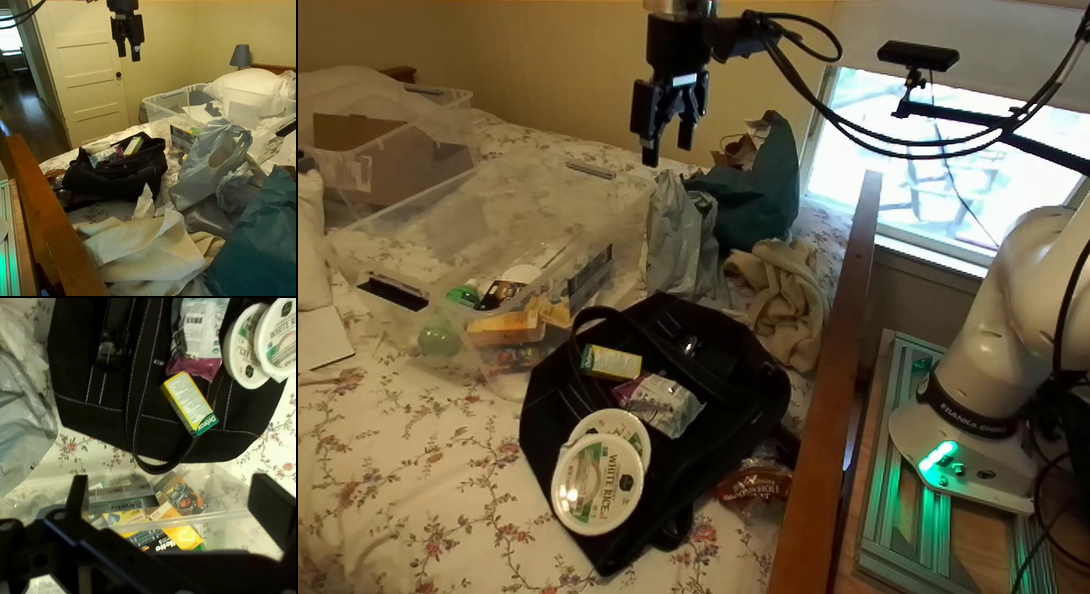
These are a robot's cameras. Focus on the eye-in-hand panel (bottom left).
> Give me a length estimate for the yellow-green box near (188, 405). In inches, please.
4.1 in
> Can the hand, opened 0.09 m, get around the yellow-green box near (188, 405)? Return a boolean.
true
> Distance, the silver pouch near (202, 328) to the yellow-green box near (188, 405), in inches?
4.6 in
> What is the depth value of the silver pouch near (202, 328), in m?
0.454 m
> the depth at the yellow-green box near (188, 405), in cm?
49.2 cm
